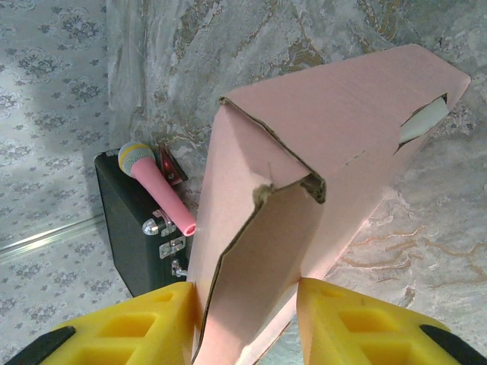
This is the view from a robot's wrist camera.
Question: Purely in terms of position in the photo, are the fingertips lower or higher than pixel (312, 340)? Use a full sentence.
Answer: In the photo, the fingertips appear higher than pixel (312, 340).

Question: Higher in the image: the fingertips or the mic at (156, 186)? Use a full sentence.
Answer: The mic at (156, 186) is higher in the image.

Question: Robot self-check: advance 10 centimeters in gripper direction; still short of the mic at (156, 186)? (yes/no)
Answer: yes

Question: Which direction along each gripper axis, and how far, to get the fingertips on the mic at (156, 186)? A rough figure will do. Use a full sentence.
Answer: Move 12 centimeters to the left, 10 centimeters down and 29 centimeters forward.

